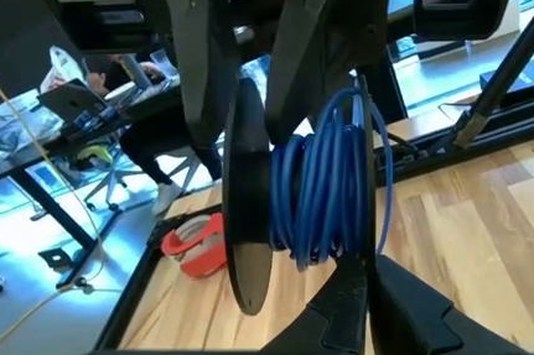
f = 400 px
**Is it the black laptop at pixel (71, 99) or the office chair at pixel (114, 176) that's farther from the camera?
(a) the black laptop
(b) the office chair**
b

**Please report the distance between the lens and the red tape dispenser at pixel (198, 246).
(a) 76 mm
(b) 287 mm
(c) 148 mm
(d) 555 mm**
d

